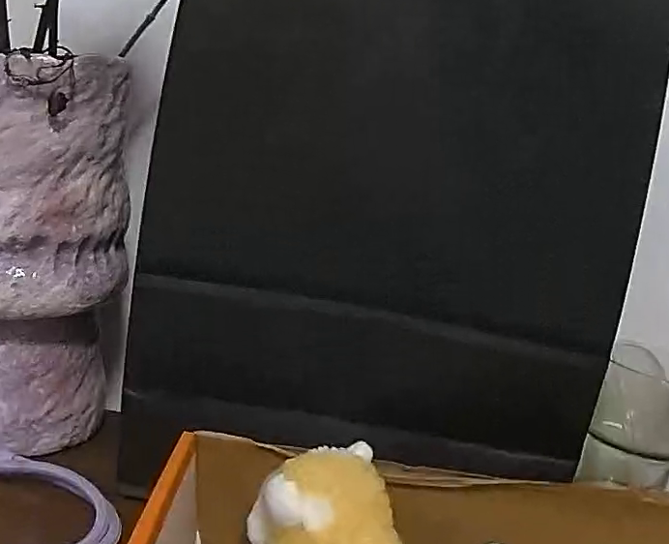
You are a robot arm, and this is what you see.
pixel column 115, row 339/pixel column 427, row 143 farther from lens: Pixel column 115, row 339.
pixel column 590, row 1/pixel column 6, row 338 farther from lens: Pixel column 6, row 338.
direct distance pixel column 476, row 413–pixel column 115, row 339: 24.7 cm.
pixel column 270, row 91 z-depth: 35.9 cm.
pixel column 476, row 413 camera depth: 37.9 cm.
